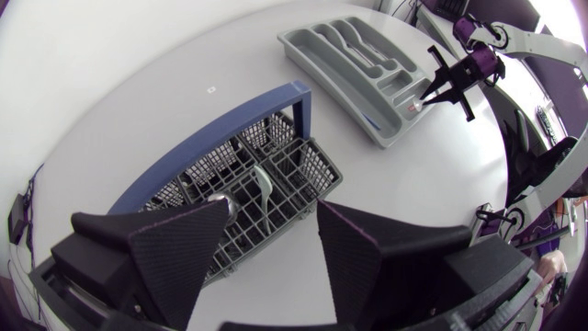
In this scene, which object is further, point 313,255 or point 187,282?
point 313,255

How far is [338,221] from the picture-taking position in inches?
2.91

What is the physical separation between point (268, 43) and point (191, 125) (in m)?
0.309

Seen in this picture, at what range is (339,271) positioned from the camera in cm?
6.9

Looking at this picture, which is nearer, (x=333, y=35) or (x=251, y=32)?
(x=333, y=35)

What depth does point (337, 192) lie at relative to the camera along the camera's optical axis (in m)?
0.339

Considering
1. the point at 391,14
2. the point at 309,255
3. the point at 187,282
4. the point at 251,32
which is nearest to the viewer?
the point at 187,282

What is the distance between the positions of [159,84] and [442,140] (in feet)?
2.365

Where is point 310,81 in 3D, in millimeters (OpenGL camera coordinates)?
(57, 154, -450)

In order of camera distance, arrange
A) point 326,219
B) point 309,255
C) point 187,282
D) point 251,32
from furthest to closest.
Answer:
1. point 251,32
2. point 309,255
3. point 326,219
4. point 187,282

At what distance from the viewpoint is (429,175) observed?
0.351 metres

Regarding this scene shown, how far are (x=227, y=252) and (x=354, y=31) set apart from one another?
58.2 centimetres

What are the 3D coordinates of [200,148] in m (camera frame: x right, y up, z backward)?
(-0.056, 0.001, -0.130)

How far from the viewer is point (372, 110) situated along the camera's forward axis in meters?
0.413

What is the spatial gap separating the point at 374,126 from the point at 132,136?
53.3 centimetres

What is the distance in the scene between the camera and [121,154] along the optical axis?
0.367 meters

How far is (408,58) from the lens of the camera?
0.446 meters

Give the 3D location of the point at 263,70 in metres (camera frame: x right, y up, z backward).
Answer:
(-0.053, 0.189, -0.469)

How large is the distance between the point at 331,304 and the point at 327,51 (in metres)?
0.514

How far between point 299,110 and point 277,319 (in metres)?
0.303

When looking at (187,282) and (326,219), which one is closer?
(187,282)

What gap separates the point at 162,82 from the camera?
0.463 metres

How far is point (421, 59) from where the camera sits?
0.527 metres
